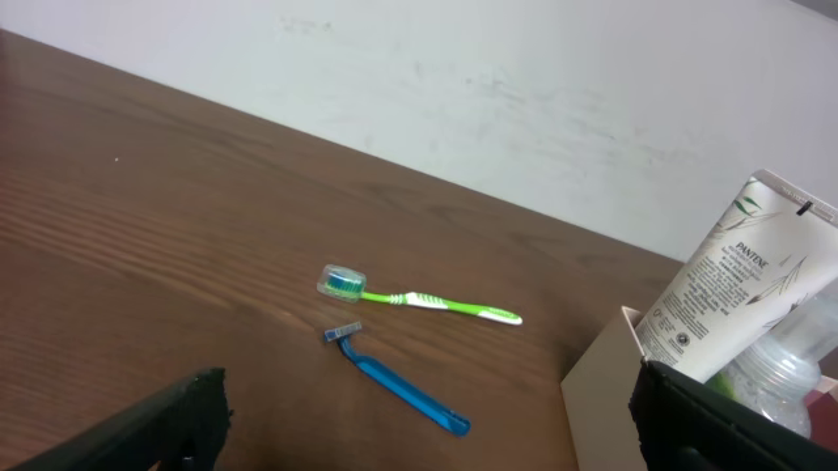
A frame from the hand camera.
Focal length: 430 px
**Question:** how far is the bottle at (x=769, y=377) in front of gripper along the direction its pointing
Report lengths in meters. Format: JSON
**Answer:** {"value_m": 0.113}

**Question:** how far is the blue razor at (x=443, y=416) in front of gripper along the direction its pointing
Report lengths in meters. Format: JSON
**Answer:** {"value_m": 0.129}

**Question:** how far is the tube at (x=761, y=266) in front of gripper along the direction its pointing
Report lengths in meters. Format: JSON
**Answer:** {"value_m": 0.129}

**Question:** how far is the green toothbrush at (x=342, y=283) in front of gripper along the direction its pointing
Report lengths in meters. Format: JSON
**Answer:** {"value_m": 0.219}

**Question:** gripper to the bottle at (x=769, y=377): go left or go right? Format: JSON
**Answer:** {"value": "right"}

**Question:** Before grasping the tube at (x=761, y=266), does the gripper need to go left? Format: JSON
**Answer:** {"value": false}

